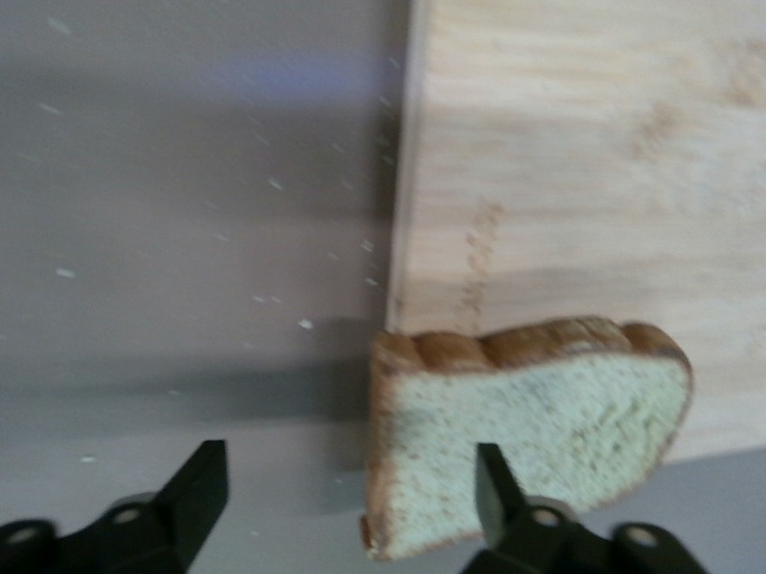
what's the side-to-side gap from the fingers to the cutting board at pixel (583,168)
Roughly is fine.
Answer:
right by 8 centimeters
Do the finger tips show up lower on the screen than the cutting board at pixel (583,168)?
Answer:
yes
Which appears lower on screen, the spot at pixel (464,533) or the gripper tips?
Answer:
the spot at pixel (464,533)
